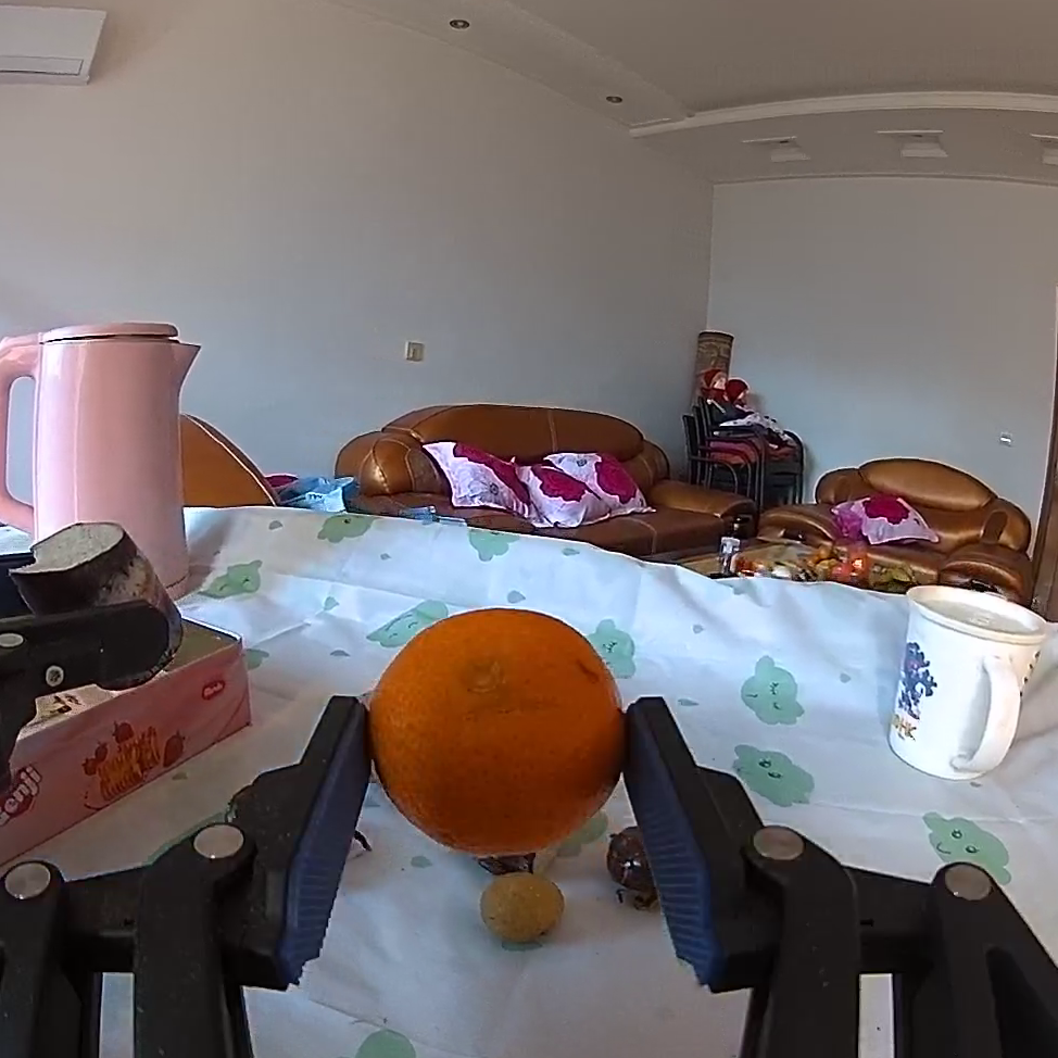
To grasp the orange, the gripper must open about 4 cm.
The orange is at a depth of 10 cm.
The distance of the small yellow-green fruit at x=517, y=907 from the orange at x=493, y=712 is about 14 cm.
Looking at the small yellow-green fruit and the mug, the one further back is the mug.
